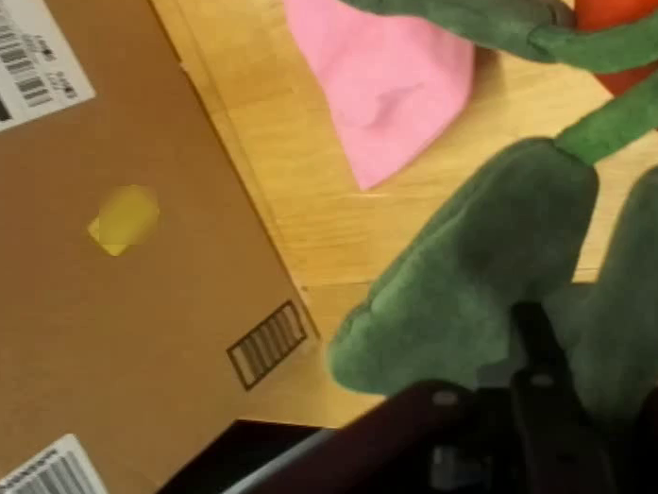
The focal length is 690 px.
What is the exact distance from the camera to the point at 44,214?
0.448 meters

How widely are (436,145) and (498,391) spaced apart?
326 millimetres

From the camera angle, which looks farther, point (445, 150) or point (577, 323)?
point (445, 150)

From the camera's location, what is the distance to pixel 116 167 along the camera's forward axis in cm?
48.6

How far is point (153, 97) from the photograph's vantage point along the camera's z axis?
0.516m

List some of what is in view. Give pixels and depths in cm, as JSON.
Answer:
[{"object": "brighter pink cloth", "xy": [380, 91], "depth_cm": 38.7}, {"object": "cardboard box", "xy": [59, 290], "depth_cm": 44.8}]

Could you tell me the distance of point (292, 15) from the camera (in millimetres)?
417

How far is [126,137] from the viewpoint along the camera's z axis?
19.51 inches

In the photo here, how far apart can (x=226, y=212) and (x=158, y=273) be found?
77 mm

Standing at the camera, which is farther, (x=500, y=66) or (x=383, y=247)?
(x=383, y=247)

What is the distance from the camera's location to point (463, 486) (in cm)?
11.9

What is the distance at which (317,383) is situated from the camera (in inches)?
23.54

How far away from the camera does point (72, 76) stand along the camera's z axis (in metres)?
0.474

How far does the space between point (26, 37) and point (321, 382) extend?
13.12 inches

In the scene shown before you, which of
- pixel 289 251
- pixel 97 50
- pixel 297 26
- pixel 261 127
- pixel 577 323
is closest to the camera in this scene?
pixel 577 323

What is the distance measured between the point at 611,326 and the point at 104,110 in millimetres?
426

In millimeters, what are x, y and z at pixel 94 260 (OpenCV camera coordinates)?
(-146, 9, 466)

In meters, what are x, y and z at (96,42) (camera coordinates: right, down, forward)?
(-0.152, -0.136, 0.491)
